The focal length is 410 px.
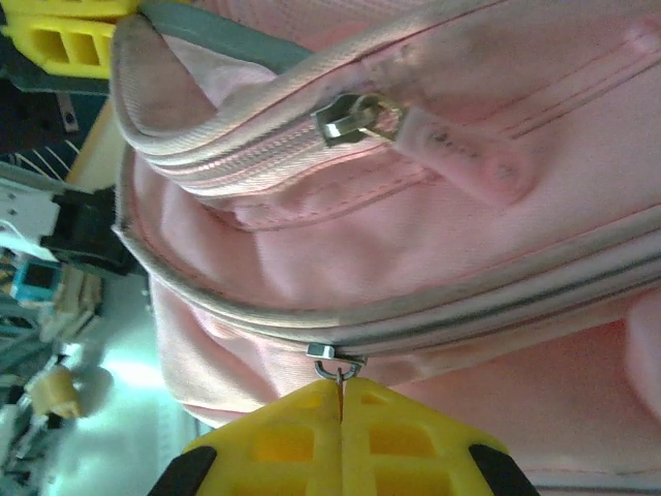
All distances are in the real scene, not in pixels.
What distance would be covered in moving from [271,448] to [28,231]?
1.488 feet

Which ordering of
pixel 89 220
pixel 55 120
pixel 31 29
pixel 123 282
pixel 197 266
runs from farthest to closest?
pixel 123 282 > pixel 89 220 > pixel 55 120 > pixel 31 29 > pixel 197 266

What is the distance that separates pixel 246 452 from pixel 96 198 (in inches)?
17.84

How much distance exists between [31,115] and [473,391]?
21.1cm

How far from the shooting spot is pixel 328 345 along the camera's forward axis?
101 millimetres

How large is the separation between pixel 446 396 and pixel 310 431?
0.185ft

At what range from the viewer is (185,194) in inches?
4.97

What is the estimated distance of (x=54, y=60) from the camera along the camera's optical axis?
154mm

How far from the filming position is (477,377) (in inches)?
4.38

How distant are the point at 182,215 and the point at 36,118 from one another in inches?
4.65

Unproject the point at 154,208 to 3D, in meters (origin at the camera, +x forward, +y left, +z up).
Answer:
(0.128, 0.056, 0.014)

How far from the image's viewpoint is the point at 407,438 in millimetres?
70

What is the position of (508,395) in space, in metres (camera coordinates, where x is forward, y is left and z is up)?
(0.109, -0.048, -0.038)

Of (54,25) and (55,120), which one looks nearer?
(54,25)

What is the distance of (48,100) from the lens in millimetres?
190

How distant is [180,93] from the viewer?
12.8cm

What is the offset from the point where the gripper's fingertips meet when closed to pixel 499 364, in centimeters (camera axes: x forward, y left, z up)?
(1.7, -4.4, 0.4)

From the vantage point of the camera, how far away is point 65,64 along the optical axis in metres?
0.15

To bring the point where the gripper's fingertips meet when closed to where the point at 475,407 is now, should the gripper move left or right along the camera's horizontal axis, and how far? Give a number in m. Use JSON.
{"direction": "right", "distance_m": 0.038}

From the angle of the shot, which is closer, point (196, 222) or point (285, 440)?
point (285, 440)

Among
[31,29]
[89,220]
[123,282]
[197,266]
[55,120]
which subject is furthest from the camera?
[123,282]

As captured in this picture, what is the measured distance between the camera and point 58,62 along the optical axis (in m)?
0.15

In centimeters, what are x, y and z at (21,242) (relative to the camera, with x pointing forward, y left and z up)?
(41.1, 31.5, 1.0)

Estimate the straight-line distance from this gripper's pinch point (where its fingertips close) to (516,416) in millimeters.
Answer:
52

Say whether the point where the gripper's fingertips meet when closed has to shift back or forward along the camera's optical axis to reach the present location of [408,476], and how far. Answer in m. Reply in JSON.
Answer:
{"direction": "back", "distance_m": 0.036}

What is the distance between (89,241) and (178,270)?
0.38 meters

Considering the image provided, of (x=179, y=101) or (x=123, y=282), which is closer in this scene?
(x=179, y=101)
